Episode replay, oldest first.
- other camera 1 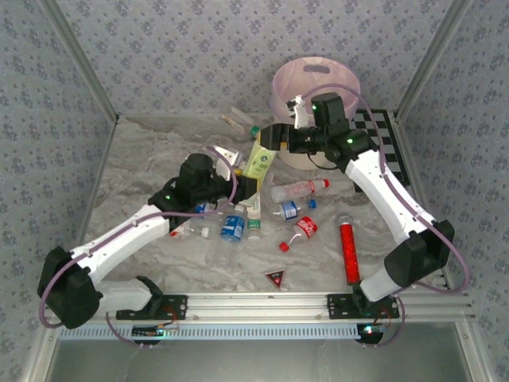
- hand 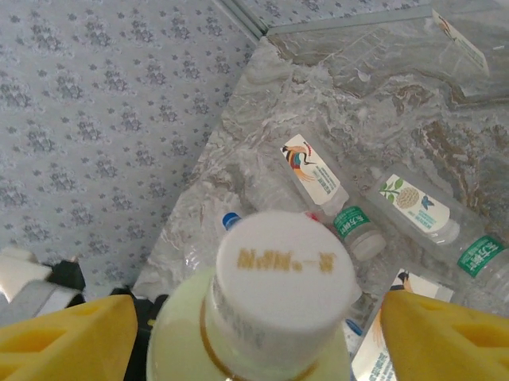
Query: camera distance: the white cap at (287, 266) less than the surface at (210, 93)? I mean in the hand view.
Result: Yes
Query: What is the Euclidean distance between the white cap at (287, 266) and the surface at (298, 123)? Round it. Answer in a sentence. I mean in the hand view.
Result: It's about 52 centimeters.
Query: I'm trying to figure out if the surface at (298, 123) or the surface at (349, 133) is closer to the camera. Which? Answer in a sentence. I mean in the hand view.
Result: The surface at (349, 133) is closest.
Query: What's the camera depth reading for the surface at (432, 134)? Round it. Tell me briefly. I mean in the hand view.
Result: Looks like 39 centimeters.
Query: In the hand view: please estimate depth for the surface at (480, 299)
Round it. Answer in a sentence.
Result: I'd say 31 centimeters.
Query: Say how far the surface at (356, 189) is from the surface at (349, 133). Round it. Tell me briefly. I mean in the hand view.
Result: Roughly 10 centimeters in a straight line.
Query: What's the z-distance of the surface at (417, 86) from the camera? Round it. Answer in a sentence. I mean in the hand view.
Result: Its depth is about 43 centimeters.
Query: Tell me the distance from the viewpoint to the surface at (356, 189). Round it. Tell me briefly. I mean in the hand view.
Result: Somewhere near 44 centimeters.
